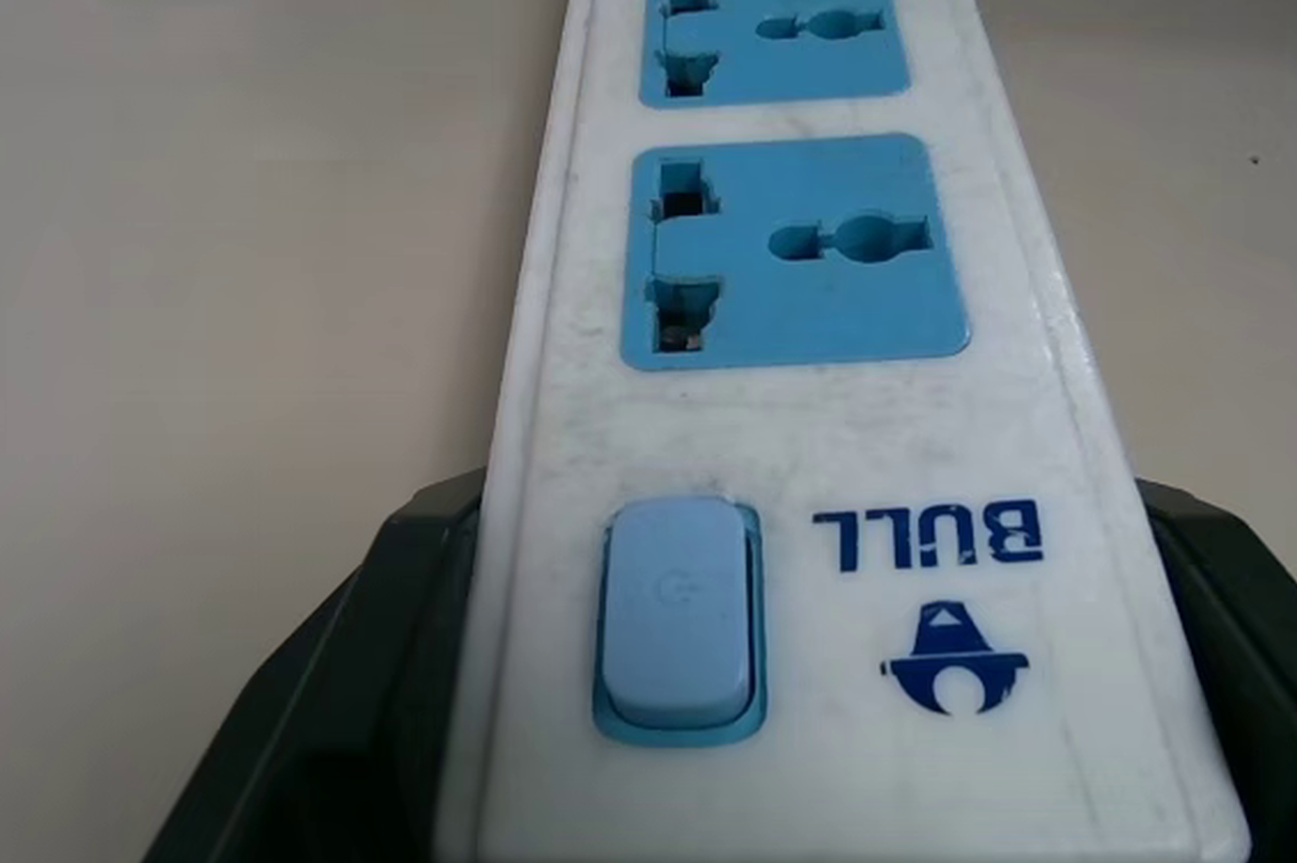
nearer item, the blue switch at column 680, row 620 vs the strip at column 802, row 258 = the blue switch
